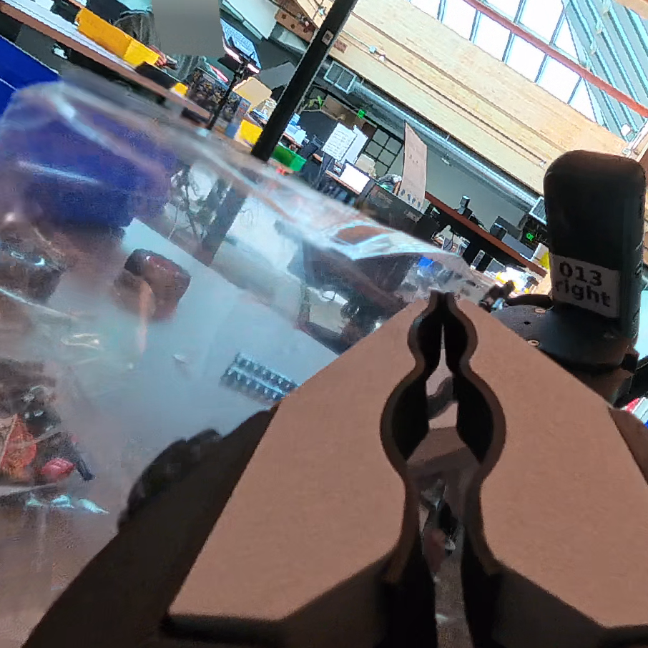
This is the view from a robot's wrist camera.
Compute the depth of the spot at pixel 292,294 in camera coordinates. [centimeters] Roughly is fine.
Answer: 17cm
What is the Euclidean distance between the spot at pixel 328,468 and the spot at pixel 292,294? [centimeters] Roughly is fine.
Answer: 9cm
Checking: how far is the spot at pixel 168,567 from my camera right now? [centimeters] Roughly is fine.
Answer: 7cm
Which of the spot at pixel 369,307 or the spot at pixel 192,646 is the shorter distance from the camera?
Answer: the spot at pixel 192,646
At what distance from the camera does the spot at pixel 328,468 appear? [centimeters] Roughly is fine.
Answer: 8cm
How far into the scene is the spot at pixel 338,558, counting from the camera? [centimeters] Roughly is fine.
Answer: 7cm
